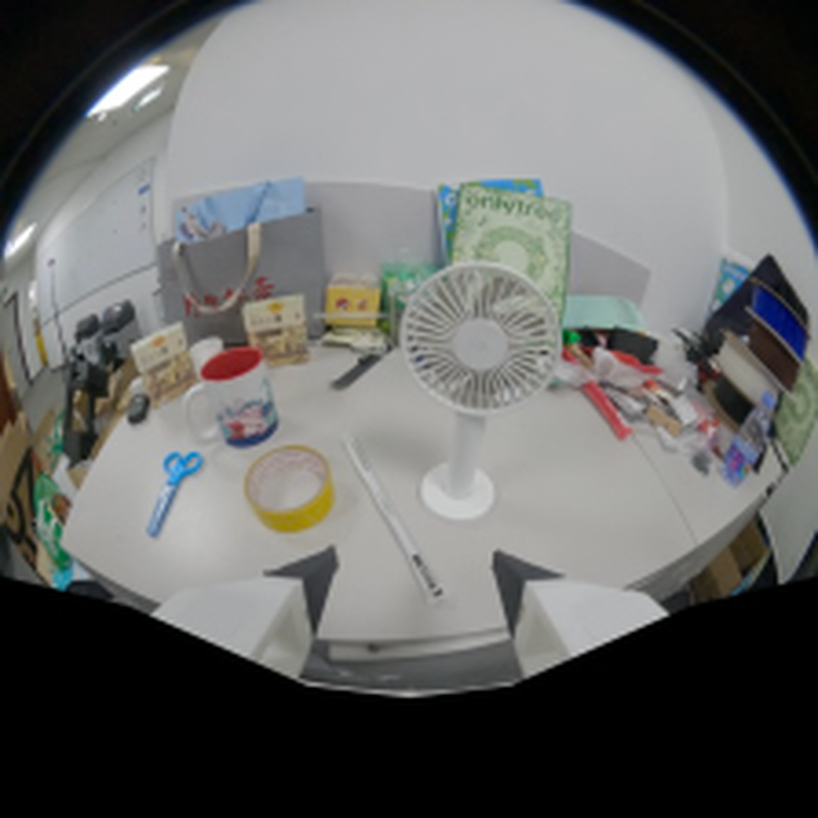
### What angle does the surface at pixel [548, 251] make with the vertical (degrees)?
21 deg

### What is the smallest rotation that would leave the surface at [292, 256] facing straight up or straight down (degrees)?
89 deg

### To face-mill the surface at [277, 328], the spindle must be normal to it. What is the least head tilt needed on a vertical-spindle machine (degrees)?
89 deg

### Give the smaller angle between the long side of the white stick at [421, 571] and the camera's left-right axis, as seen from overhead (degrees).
62 deg

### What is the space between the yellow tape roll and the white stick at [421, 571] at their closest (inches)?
1 in

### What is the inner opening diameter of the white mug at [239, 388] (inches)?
3 in

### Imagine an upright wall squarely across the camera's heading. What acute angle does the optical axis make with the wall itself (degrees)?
53 deg

